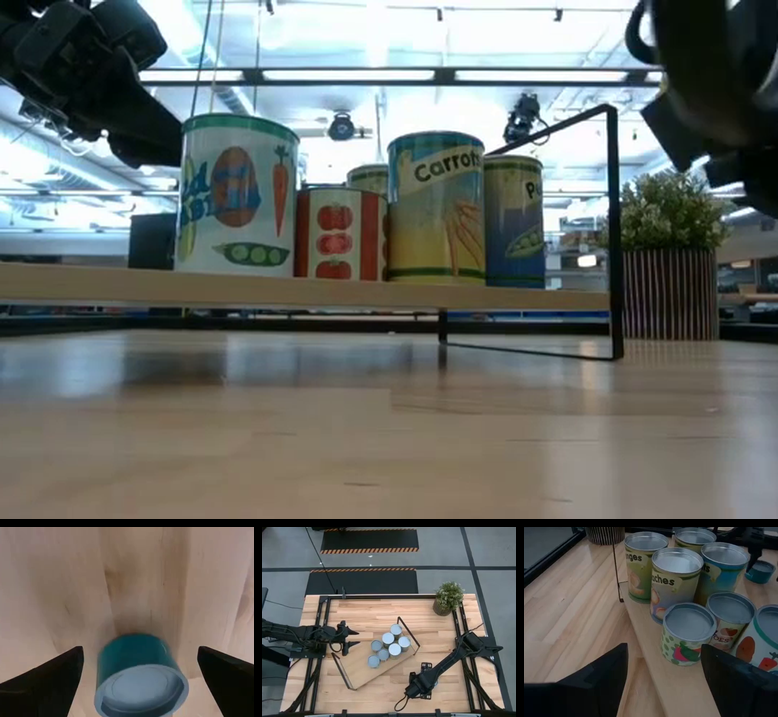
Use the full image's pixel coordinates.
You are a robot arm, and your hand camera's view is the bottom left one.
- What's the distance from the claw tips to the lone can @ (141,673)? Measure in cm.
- I estimate 1.6 centimetres.
